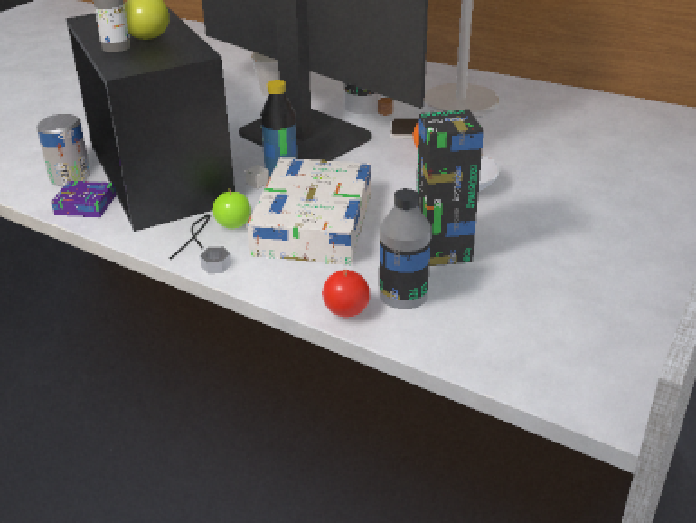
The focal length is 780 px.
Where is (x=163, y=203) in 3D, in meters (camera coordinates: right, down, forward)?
(-0.290, -0.090, 1.201)

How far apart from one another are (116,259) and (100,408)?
1.056 meters

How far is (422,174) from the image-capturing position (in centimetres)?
107.3

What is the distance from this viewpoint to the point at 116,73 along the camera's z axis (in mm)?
1077

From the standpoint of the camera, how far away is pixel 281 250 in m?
1.131

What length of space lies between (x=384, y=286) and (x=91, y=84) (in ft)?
2.312

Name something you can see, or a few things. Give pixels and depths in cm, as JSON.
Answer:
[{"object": "bottle", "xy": [404, 254], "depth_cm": 99.3}, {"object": "box", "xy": [449, 181], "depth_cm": 104.5}]

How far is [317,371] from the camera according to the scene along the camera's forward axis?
7.270ft

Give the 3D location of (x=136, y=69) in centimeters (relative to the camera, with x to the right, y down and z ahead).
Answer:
(-30.6, -27.7, 108.7)

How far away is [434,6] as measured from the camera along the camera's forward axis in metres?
1.685

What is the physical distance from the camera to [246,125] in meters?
1.485

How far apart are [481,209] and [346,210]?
0.785 feet

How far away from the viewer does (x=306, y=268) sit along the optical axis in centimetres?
112.0

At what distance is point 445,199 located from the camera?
3.480 feet
